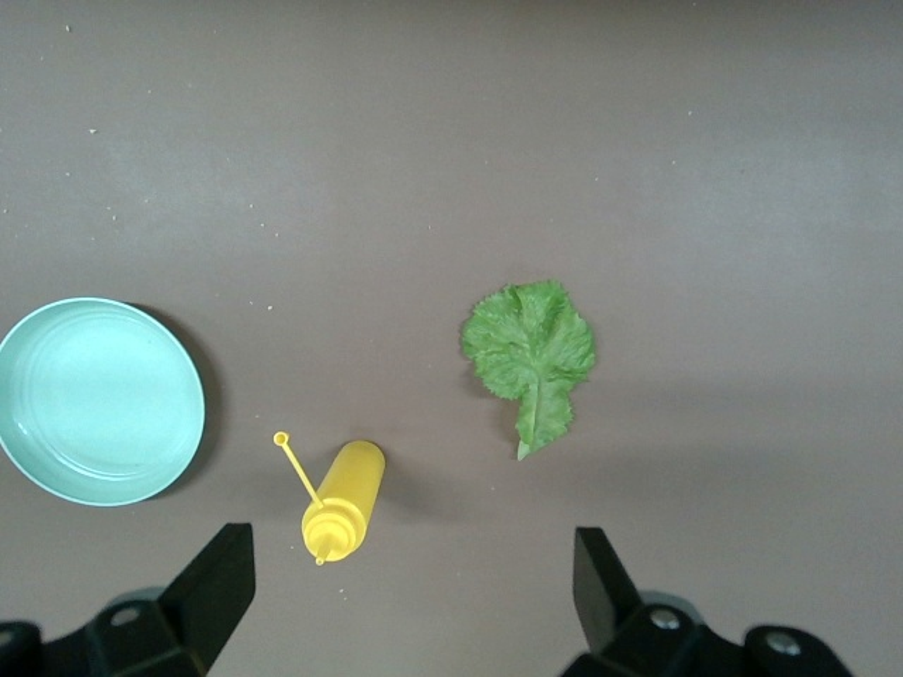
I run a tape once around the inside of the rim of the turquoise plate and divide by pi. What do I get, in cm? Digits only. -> 19
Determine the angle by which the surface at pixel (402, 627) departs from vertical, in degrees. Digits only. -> 90
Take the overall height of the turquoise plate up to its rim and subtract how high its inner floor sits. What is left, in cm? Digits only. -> 2
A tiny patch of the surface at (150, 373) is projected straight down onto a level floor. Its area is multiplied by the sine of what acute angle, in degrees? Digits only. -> 88
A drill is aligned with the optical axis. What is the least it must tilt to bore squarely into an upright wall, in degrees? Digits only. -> 83
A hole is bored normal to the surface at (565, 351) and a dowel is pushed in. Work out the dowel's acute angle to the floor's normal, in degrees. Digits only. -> 6
